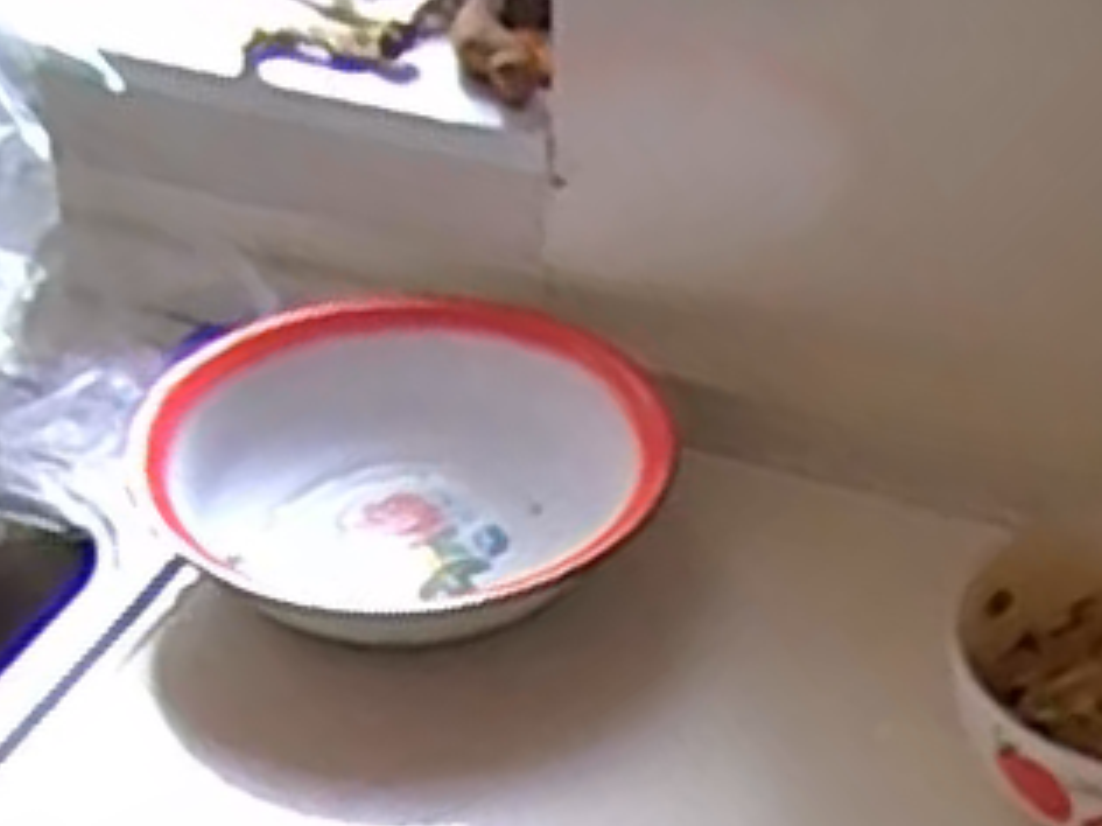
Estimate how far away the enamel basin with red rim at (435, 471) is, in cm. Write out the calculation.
Endpoints: (132, 467), (677, 467)
Actual span ≈ 24.8 cm
Span in the image = 677 − 132 = 545 px
Focal length ≈ 2100 px
Depth = focal length × actual span ÷ span in the image = 2100 × 24.8 ÷ 545 = 95.6 cm
